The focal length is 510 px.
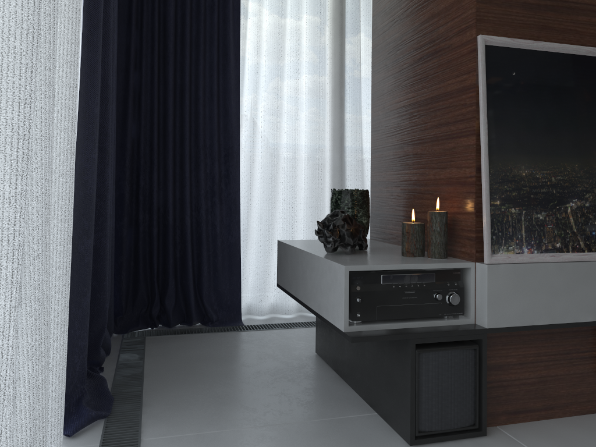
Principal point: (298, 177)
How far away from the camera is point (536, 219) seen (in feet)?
5.25

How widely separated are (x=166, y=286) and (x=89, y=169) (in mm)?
1179

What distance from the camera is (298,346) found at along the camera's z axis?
238 centimetres

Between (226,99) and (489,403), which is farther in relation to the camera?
(226,99)

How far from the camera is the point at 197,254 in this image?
278 centimetres

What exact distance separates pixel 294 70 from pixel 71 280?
6.12 feet

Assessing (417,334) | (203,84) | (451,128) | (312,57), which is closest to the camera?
(417,334)

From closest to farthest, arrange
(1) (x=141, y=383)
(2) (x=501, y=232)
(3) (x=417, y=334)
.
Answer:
(3) (x=417, y=334), (2) (x=501, y=232), (1) (x=141, y=383)

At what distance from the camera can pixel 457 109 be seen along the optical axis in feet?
5.53

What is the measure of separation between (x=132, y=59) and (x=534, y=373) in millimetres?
2258

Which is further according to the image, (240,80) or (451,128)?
(240,80)

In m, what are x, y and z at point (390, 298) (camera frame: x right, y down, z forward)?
(0.27, 0.35, 1.50)

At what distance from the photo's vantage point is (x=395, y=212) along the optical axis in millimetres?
2101

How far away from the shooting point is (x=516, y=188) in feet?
5.22

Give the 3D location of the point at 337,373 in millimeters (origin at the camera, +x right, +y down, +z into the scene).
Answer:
(154, 768, 2011)

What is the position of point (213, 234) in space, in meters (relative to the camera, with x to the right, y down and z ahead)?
(-0.45, 0.31, 2.77)

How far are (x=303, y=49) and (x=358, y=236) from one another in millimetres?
1649

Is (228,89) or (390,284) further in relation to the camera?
(228,89)

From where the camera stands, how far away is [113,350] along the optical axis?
2.29 meters

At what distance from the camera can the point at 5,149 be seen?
76 cm

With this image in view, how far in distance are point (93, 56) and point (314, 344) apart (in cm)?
157

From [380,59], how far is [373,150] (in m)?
0.41

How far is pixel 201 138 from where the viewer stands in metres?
2.74
